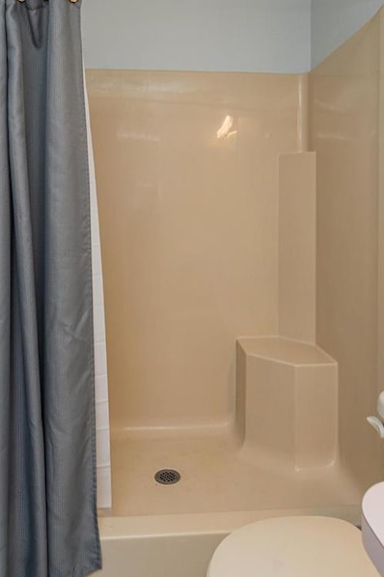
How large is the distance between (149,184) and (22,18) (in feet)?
3.30

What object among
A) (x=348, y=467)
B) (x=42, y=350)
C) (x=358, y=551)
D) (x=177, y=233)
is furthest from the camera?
(x=177, y=233)

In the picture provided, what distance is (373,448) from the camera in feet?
5.56

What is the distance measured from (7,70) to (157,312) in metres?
1.36

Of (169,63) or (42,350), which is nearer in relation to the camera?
(42,350)

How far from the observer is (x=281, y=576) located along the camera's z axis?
1082 mm

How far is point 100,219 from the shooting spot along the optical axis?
86.9 inches

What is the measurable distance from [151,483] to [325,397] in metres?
0.82

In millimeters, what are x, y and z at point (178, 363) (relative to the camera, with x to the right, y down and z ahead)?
(-70, 375, 2364)

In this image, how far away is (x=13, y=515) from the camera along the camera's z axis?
1.44m

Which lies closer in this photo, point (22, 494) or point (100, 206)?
point (22, 494)

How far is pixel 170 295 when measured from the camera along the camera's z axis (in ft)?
7.61

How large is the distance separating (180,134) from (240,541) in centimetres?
172

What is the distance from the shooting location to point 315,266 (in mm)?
2221

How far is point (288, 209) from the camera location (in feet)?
7.47

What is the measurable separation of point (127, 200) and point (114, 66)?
0.66 meters

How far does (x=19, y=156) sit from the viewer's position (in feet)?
4.21

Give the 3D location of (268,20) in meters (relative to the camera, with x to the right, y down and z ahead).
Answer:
(0.39, -1.34, 2.15)

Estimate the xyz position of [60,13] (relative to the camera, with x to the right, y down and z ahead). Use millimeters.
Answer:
(-402, -839, 1282)

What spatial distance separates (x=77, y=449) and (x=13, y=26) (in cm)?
131

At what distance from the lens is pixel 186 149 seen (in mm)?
2206

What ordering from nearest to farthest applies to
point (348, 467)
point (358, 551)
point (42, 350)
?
point (358, 551)
point (42, 350)
point (348, 467)

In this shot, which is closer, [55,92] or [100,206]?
[55,92]
